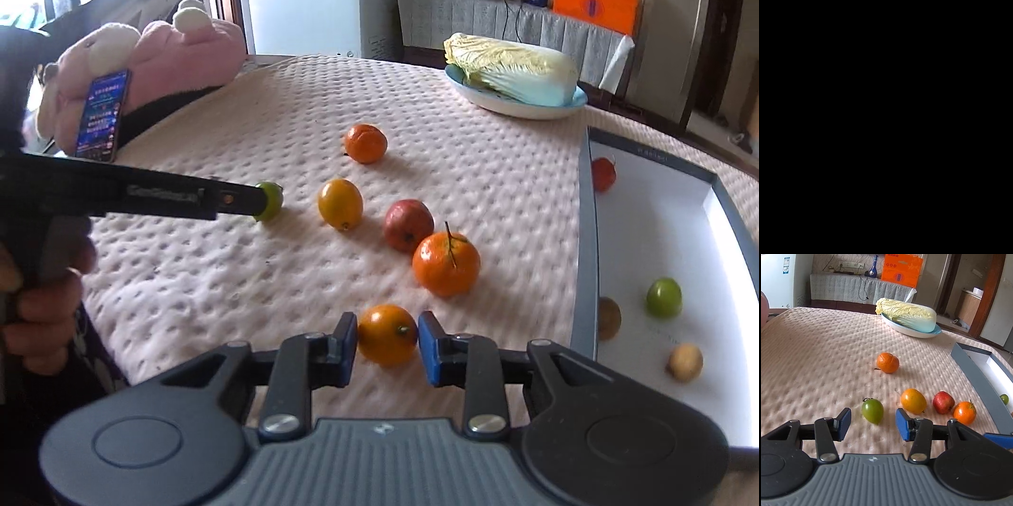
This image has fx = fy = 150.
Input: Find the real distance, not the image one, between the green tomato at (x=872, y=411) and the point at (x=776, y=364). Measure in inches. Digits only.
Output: 7.6
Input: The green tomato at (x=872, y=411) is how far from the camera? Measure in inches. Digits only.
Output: 7.3
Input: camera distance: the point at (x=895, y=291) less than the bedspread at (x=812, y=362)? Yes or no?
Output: no
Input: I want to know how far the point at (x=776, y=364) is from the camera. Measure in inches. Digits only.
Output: 8.7
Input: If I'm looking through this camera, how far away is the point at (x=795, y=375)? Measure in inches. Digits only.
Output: 8.6
